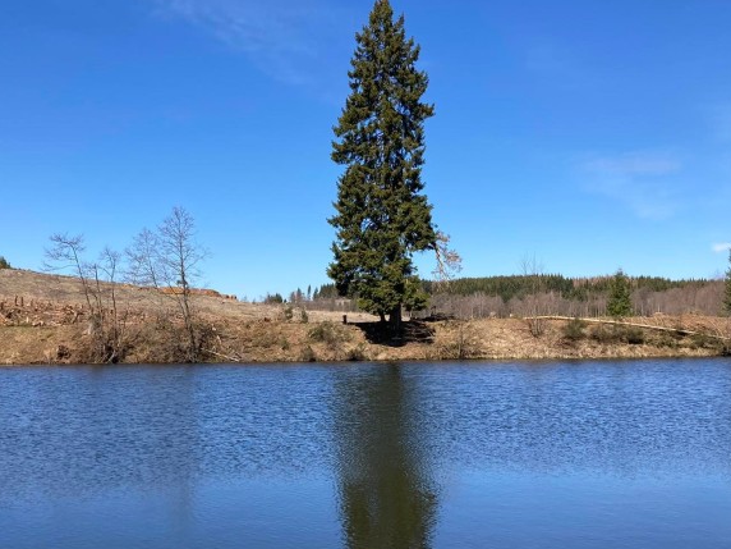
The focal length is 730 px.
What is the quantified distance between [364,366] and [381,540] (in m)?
33.4

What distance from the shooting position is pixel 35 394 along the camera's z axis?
31758 millimetres

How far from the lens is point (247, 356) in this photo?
50966 mm

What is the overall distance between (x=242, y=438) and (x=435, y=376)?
61.4 ft

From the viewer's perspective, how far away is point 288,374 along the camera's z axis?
41.3m

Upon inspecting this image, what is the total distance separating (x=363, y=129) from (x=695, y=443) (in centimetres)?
3398

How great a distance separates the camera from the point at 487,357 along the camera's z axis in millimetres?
51754

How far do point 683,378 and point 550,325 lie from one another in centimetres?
1643

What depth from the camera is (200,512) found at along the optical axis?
552 inches

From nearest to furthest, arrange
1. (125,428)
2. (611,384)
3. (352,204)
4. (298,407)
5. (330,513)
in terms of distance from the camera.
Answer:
(330,513)
(125,428)
(298,407)
(611,384)
(352,204)

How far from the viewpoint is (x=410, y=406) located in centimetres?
2841

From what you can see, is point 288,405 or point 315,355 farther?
point 315,355

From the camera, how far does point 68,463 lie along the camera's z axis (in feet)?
59.4

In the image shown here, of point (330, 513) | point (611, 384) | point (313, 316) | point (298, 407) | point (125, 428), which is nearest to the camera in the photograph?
point (330, 513)

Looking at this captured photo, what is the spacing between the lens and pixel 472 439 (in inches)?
861

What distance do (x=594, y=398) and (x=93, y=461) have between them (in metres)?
20.5

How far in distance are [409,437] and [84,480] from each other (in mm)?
9671

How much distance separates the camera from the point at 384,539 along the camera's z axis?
41.2 ft

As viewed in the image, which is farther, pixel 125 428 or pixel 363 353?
pixel 363 353

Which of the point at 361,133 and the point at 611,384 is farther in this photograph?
the point at 361,133

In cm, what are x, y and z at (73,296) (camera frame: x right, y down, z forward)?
(-2798, 209, 6854)

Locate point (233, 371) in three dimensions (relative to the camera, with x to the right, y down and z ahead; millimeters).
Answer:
(-7876, 5783, 43225)

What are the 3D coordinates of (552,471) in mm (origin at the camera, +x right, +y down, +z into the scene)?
(4414, 4669, 17802)
